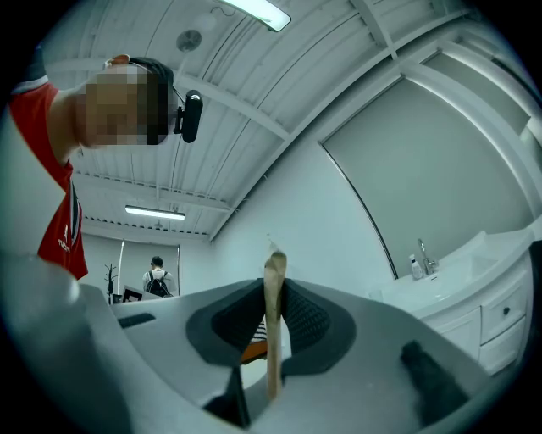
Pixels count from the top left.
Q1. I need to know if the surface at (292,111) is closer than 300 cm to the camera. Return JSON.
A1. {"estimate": true}

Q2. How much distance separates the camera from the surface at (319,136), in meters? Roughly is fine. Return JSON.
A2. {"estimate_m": 1.48}

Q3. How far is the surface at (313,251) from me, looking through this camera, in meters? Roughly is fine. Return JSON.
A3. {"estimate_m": 1.26}

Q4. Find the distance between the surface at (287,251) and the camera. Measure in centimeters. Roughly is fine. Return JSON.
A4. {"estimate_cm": 153}

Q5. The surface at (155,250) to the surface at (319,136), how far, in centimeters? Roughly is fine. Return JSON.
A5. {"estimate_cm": 466}

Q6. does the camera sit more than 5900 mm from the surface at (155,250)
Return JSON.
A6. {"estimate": false}

